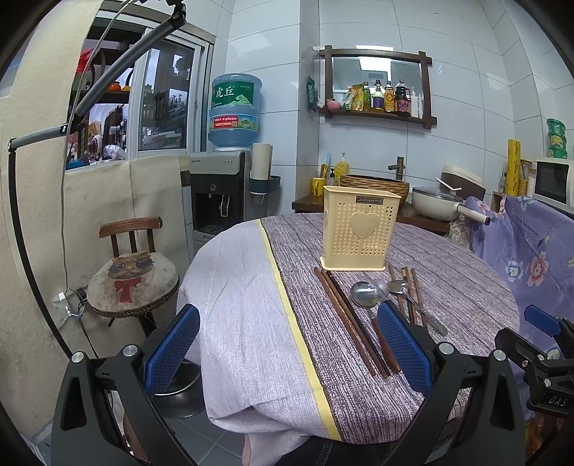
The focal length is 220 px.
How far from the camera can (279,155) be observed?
1100mm

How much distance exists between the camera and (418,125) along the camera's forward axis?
1075mm

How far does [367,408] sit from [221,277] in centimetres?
30.8

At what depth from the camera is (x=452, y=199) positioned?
2.530 feet

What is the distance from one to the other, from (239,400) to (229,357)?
5.5 centimetres

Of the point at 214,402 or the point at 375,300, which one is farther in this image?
the point at 375,300

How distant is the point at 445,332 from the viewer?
23.3 centimetres

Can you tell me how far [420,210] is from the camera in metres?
0.907

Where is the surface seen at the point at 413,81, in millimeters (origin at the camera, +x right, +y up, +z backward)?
(816, 1038, -972)

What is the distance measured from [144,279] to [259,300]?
1.383 ft

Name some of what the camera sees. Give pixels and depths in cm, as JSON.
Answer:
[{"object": "chopsticks", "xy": [352, 318], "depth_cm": 28.1}, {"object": "wooden chair", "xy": [133, 272], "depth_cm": 54.6}, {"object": "spoon", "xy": [364, 295], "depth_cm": 31.1}, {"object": "white cloth", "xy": [237, 294], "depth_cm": 33.1}]

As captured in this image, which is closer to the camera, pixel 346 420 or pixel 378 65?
pixel 346 420

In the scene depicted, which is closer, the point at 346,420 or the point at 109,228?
the point at 346,420

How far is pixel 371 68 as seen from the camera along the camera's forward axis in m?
1.046

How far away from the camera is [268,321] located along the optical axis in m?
0.278

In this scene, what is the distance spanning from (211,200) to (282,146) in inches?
18.14

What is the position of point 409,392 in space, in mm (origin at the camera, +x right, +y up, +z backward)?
(125, -156, -160)

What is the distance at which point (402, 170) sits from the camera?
115.0 centimetres
